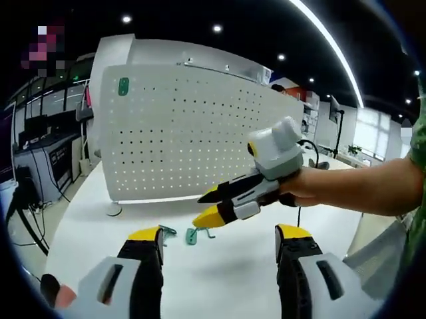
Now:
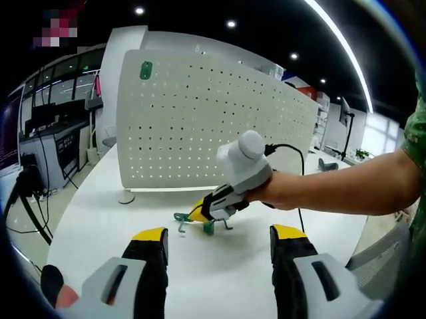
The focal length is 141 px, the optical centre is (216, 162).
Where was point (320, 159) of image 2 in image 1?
[310, 160]
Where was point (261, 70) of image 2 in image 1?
[248, 73]
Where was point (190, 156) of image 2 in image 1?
[172, 167]
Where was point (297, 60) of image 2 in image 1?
[285, 61]
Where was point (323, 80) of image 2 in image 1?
[311, 79]
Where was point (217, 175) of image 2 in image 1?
[200, 184]
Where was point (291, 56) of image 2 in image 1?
[279, 57]
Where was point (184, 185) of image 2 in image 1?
[168, 195]
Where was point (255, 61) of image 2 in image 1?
[242, 64]
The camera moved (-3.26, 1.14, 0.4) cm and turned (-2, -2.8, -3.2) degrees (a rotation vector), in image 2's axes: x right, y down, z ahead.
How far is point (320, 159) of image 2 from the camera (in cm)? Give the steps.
Match in image 1: (310, 160)
Lens distortion: too large to triangulate
Depth by eye ≈ 75.2 cm
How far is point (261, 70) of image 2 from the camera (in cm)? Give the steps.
Match in image 1: (248, 73)
Lens distortion: too large to triangulate
Depth by eye ≈ 260.5 cm
